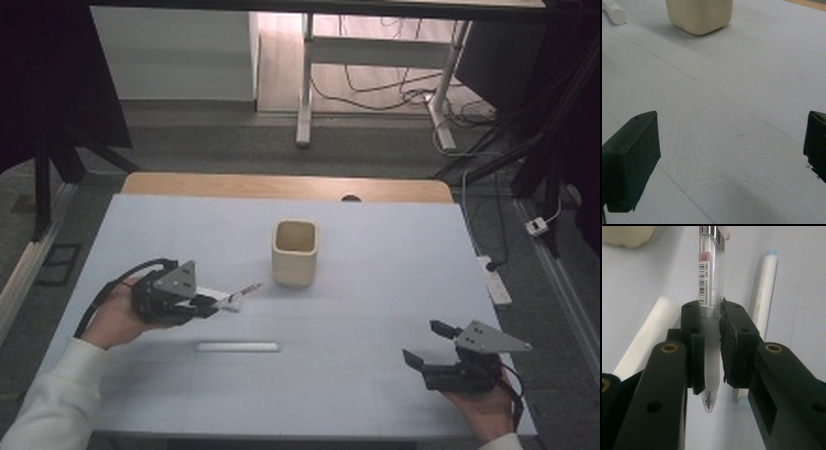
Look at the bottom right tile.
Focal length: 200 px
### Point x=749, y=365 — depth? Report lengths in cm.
8.5 centimeters

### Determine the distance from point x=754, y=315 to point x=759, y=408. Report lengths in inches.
4.6 inches

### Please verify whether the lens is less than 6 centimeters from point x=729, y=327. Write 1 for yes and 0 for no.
0

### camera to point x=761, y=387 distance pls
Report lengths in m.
0.078 meters

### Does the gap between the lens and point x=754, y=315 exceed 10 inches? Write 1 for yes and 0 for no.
0

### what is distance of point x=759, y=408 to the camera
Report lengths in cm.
7.6 centimeters

